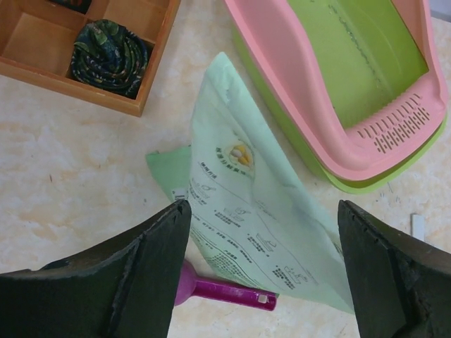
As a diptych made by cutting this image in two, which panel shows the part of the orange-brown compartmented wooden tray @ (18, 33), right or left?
left
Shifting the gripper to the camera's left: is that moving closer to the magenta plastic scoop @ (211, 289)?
yes
